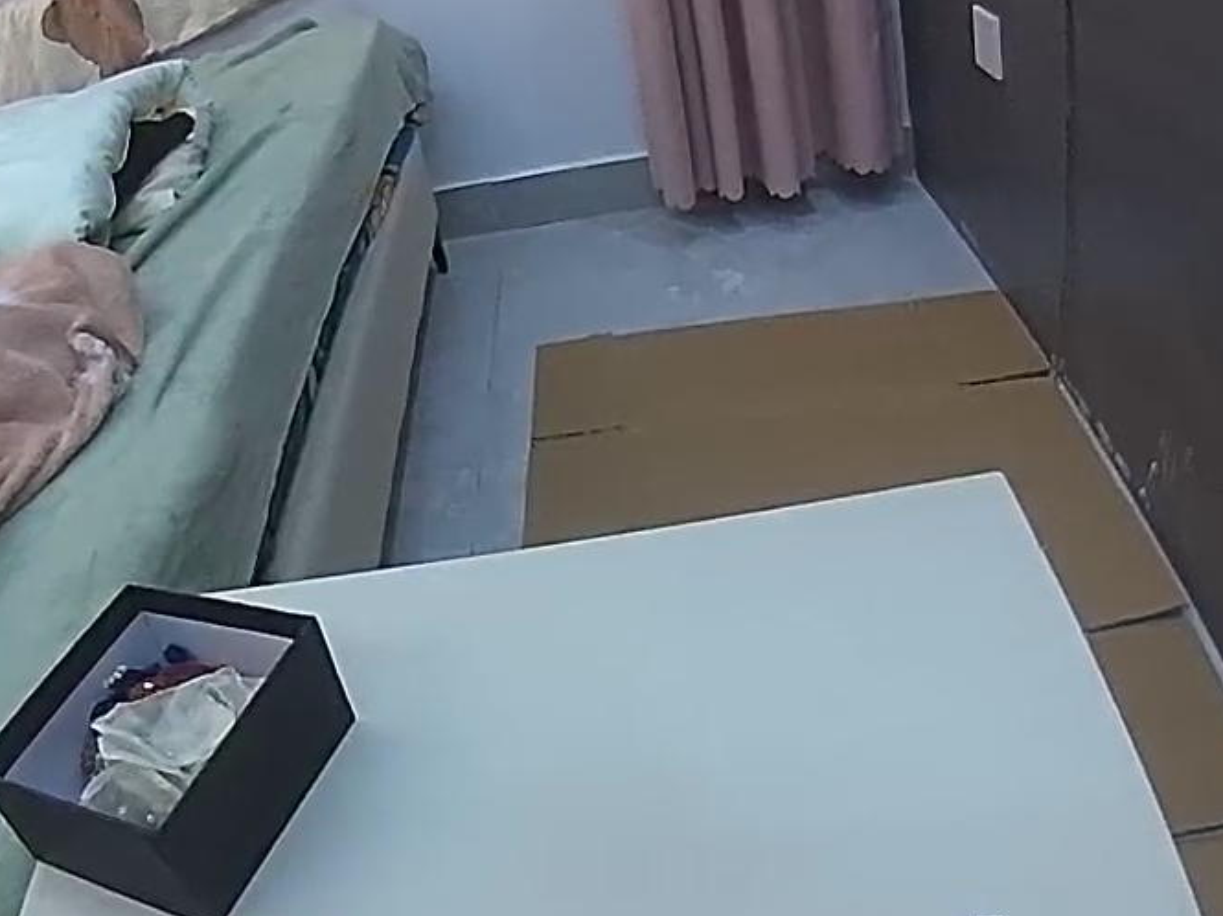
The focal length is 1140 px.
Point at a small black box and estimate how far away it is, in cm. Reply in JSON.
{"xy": [188, 863], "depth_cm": 39.4}
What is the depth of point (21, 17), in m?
1.705
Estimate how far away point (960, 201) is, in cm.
154.9
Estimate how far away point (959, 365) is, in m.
1.352
